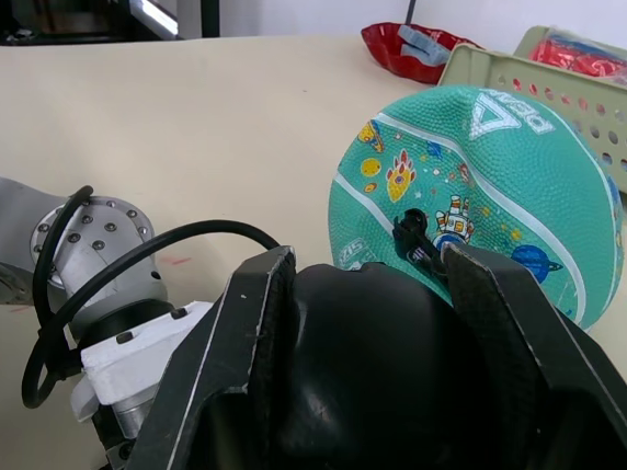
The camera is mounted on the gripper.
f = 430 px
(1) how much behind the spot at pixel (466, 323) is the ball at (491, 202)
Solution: approx. 13.1 cm
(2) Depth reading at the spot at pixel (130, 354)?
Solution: approx. 15.3 cm
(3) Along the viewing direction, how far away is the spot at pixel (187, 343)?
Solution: approx. 6.5 cm
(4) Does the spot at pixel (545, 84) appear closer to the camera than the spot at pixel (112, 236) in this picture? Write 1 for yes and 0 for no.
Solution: 0
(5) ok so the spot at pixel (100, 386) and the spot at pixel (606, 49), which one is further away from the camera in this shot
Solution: the spot at pixel (606, 49)
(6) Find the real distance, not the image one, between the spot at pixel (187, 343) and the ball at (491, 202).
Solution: approx. 18.5 cm
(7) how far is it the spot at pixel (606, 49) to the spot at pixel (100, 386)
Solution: approx. 70.0 cm
